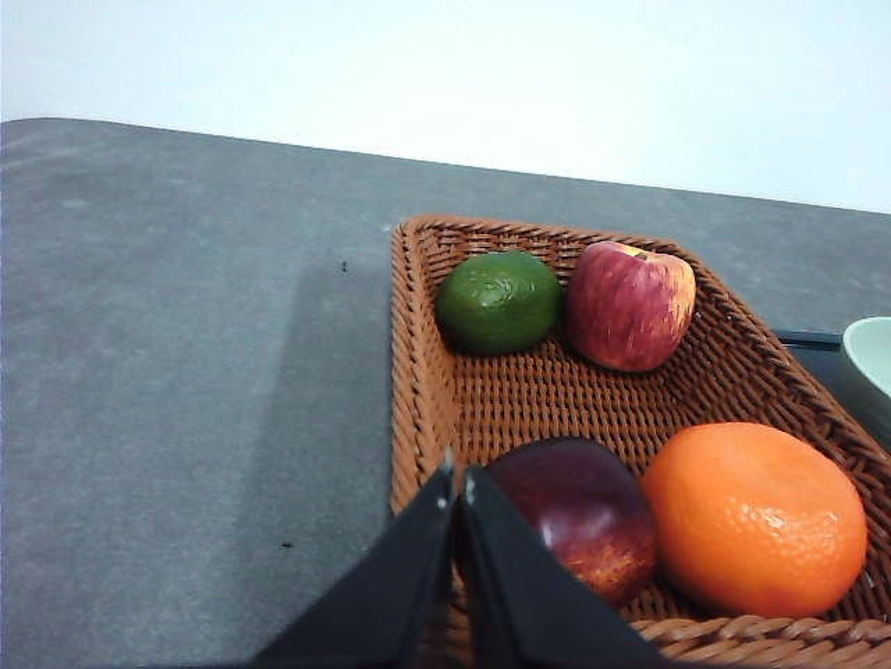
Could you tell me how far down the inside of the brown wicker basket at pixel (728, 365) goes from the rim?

Around 0.05 metres.

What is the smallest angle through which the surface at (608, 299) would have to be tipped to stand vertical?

Around 16 degrees.

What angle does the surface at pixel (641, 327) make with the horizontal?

Around 81 degrees.

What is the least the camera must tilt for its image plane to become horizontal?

Around 59 degrees.

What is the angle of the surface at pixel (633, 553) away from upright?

Around 33 degrees.

